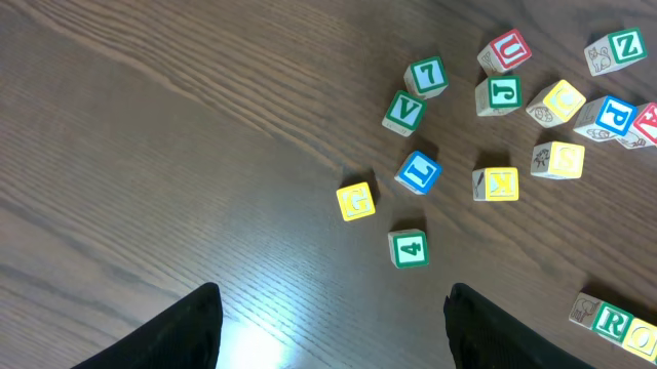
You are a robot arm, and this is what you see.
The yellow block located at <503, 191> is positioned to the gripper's right.
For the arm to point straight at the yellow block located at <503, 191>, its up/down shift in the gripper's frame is 66 mm down.
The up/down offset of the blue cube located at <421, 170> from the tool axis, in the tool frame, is 51 mm down.
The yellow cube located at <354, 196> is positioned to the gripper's right.
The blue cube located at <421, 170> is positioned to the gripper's right.
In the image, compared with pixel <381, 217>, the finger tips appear lower.
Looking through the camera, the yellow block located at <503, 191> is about 303 mm away.
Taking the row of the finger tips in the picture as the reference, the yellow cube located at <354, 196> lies above it.
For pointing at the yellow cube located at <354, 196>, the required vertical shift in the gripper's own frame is down.
